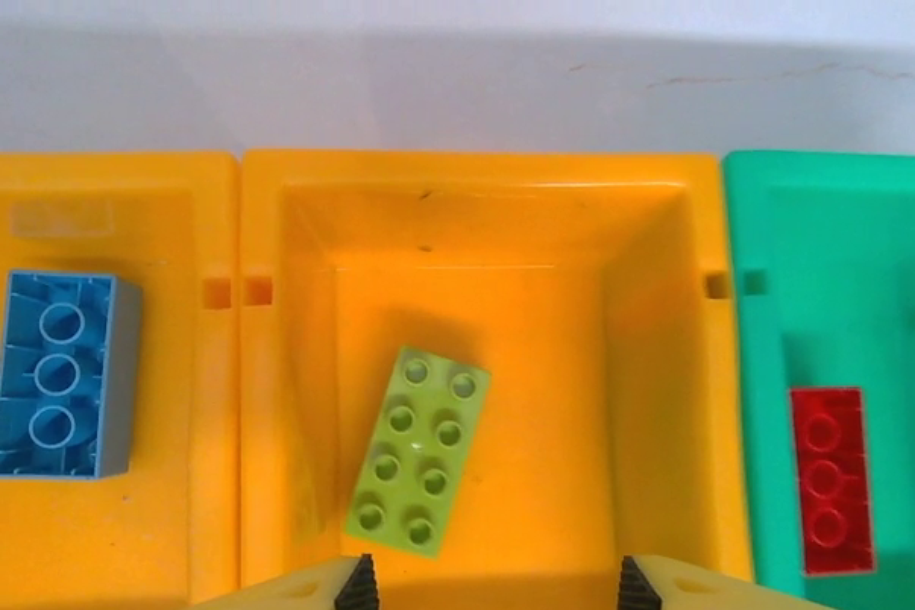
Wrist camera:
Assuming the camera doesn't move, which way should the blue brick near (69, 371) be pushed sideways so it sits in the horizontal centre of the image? right
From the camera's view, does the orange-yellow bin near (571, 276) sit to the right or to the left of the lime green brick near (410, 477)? right
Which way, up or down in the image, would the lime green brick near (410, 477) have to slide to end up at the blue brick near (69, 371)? up
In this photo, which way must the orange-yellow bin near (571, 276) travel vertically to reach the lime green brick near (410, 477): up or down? down
